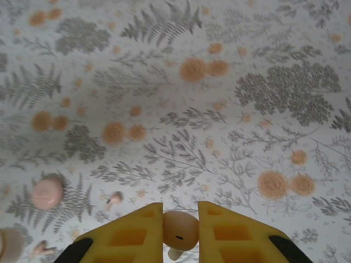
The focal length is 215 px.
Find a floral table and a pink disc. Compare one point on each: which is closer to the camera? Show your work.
Floral table: pixel (164, 82), depth: about 37.0 cm
Pink disc: pixel (46, 193), depth: about 33.4 cm
Compare the depths: 33.4 < 37.0
Closer: pink disc
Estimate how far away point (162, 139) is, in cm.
34.6
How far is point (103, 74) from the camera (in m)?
0.395
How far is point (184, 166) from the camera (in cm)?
33.0
